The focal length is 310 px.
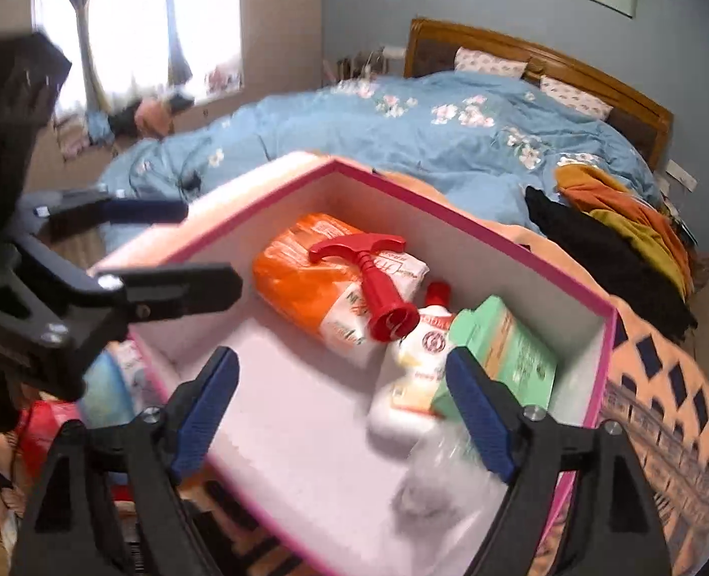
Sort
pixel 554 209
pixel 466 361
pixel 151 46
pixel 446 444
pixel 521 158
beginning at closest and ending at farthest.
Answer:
pixel 466 361
pixel 446 444
pixel 554 209
pixel 521 158
pixel 151 46

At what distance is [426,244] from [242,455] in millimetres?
234

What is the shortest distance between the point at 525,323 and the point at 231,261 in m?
0.26

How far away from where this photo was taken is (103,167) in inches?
55.33

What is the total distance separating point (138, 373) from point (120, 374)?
0.073ft

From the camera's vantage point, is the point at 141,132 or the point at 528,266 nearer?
the point at 528,266

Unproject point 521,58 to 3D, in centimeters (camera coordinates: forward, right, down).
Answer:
(120.9, 98.7, -128.8)

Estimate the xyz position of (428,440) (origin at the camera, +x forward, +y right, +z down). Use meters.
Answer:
(0.178, 0.048, 0.098)

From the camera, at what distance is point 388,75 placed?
1.92 meters

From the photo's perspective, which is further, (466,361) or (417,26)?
(417,26)

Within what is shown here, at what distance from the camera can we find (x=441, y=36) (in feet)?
4.70

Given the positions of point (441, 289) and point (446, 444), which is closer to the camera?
point (446, 444)

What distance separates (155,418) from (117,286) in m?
0.04

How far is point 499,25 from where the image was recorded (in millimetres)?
1199

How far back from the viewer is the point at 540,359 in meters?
0.22

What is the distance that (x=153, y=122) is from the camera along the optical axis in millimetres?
1455

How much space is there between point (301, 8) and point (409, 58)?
104.8cm

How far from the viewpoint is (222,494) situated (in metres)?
0.18

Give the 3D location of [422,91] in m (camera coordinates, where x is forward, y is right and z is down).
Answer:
(1.278, 0.346, -0.960)

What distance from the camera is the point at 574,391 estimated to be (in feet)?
0.58

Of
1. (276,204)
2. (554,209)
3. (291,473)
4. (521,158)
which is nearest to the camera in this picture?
(291,473)

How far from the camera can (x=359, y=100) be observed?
1.11 m

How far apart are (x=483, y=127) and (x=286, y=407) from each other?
3.373 feet
